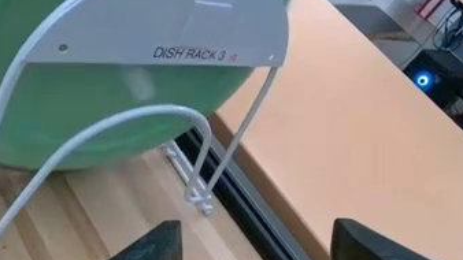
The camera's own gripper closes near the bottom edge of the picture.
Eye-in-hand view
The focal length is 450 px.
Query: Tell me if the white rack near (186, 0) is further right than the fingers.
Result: No.
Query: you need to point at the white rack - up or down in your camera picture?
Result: up
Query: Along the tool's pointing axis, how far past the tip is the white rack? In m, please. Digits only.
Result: 0.137
